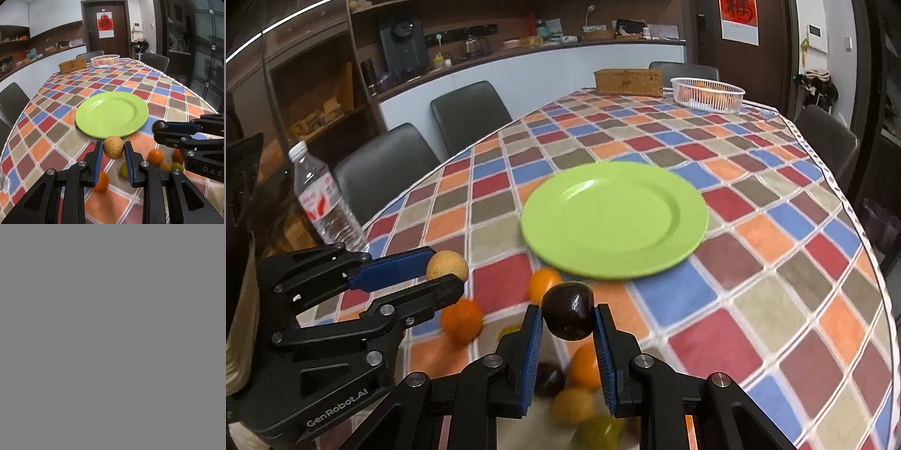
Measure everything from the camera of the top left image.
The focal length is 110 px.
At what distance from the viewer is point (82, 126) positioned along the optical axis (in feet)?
0.899

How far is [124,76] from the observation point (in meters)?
0.598

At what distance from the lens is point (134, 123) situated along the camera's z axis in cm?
27.0

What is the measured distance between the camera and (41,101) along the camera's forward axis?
482 millimetres

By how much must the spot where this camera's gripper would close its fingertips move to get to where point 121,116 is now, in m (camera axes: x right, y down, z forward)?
(0.027, -0.027, 0.181)

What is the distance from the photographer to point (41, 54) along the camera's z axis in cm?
153.5

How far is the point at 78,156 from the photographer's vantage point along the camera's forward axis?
0.727 feet

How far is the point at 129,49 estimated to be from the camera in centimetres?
208.6

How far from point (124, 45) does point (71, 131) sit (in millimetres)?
2494

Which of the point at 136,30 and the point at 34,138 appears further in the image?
the point at 136,30

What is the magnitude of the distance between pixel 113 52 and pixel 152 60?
177.9 cm

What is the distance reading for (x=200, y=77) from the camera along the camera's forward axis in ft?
3.179

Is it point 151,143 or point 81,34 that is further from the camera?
point 81,34

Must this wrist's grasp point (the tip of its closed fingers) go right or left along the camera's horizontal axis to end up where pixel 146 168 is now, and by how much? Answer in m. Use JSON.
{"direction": "right", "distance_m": 0.026}

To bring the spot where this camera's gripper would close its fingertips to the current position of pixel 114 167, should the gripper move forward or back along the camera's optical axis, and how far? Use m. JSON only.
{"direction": "forward", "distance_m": 0.066}

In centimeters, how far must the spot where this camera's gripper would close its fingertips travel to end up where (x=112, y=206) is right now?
12.3

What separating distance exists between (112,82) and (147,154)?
419 mm

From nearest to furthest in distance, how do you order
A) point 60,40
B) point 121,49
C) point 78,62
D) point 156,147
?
point 156,147 < point 78,62 < point 60,40 < point 121,49

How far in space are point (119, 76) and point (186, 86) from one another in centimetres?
128.4

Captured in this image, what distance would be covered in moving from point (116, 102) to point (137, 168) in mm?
304

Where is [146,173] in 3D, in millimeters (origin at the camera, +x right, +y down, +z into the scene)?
(27, 47, 69)

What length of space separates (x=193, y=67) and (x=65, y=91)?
153.3cm

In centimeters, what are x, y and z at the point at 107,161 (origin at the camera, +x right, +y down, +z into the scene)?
(-1.0, 10.5, 20.6)

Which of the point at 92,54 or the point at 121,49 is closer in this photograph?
the point at 92,54

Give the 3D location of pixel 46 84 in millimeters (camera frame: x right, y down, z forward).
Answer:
(-518, -224, 710)

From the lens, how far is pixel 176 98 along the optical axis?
374 mm

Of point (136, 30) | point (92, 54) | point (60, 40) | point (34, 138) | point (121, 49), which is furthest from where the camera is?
point (121, 49)
